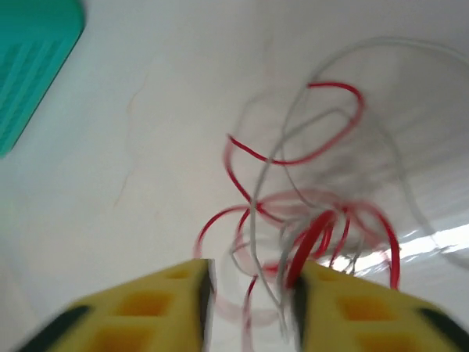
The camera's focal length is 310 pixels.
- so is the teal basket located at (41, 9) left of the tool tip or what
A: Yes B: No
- A
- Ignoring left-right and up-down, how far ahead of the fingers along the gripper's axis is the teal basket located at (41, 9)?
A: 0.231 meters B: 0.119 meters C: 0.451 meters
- B
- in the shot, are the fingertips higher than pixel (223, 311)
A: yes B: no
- A
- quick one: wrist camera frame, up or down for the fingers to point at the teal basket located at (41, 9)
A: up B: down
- A
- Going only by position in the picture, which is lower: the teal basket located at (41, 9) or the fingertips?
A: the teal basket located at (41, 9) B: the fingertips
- B
